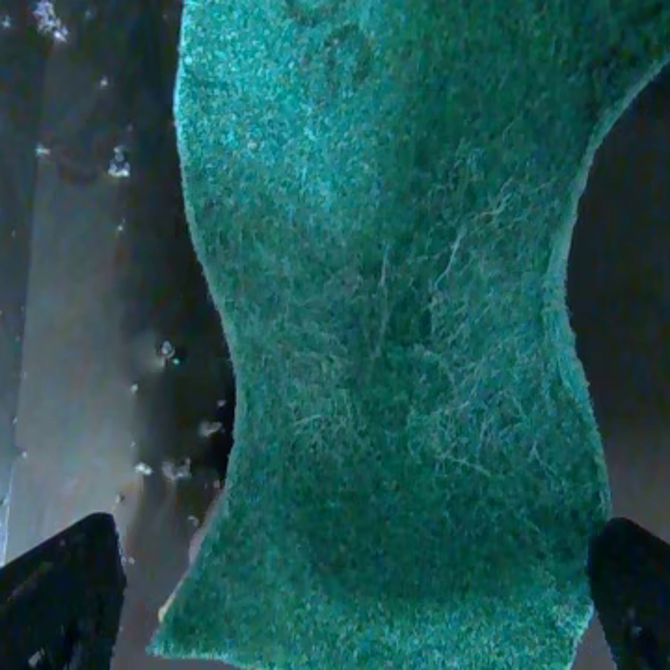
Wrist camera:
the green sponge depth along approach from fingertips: 0.013 metres
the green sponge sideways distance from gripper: right: 0.006 metres
